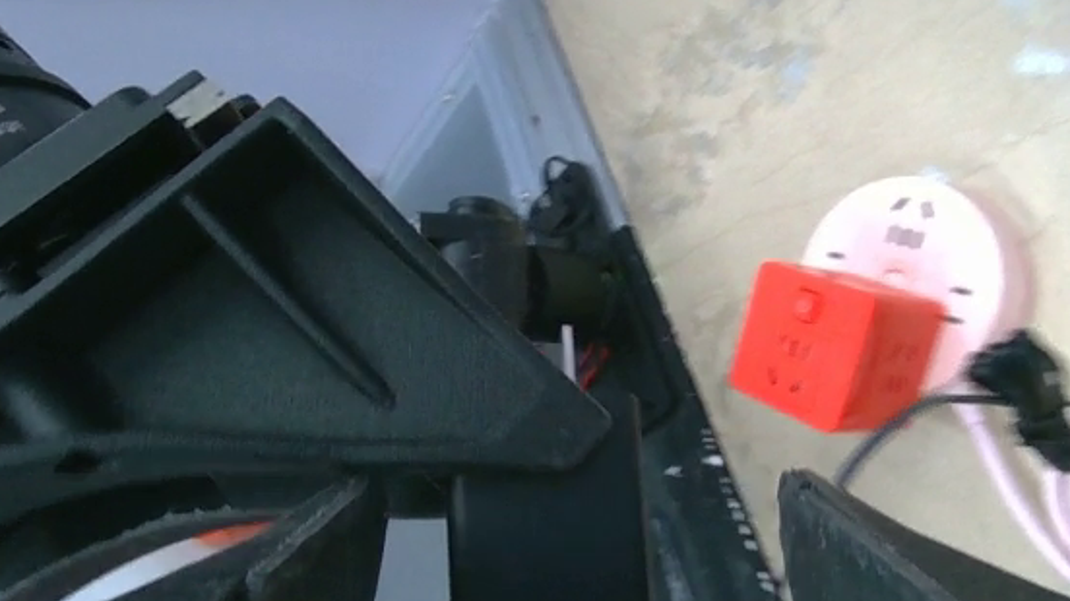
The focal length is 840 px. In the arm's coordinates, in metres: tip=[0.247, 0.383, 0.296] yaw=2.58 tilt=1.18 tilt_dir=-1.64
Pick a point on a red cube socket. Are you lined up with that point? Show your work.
Red cube socket: pixel (838, 332)
Spot straight below the gripper: (584, 449)
Offset right in the image ≈ -0.076 m (as if seen from straight overhead; perspective puts the point's pixel right of the landing spot)
Offset up in the image ≈ 0.040 m
Image right, in the arm's axes = (cos(yaw), sin(yaw)) = (cos(2.58), sin(2.58)) = (-0.846, 0.533)
Image up, in the arm's axes = (-sin(yaw), cos(yaw)) = (-0.533, -0.846)
Move = offset right × image right + offset up × image up = -0.076 × (-0.846, 0.533) + 0.040 × (-0.533, -0.846) = (0.043, -0.074) m
Target = tip + move = (0.247, 0.383) + (0.043, -0.074) = (0.290, 0.309) m
Length of the move = √(0.043² + (-0.074)²) = 0.086 m
Lined up (within 0.02 m)? 0.086 ≥ 0.02, so no
